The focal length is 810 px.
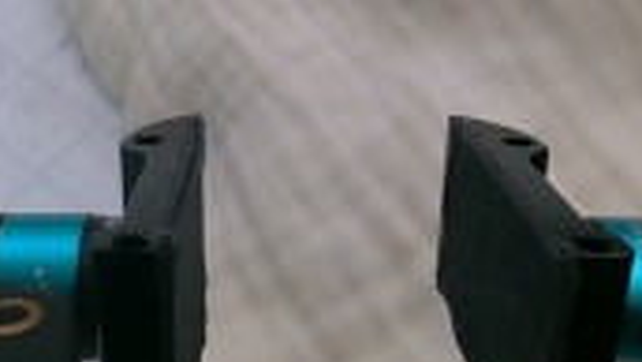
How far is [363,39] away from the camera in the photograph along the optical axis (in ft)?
0.59

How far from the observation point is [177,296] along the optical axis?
0.251 ft

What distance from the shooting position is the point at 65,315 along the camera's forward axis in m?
0.07

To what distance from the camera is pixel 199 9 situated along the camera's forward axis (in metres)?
0.18

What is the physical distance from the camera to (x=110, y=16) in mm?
194

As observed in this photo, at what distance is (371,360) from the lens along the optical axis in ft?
0.48

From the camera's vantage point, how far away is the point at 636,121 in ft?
0.57

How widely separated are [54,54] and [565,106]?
12.3cm

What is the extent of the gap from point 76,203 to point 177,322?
0.11 meters

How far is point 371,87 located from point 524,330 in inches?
3.84

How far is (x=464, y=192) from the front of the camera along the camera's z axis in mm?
102

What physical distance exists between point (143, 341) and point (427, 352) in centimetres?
8.1

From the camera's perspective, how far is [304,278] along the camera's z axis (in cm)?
16.0

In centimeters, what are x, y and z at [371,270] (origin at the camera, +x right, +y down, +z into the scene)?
(0.9, 1.7, 15.8)

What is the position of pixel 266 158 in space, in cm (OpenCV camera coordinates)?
(-1.2, -0.5, 17.0)

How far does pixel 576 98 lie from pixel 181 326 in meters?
0.12

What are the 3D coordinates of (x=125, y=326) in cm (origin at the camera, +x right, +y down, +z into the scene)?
(-1.8, 1.3, 7.4)

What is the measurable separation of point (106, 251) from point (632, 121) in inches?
5.29
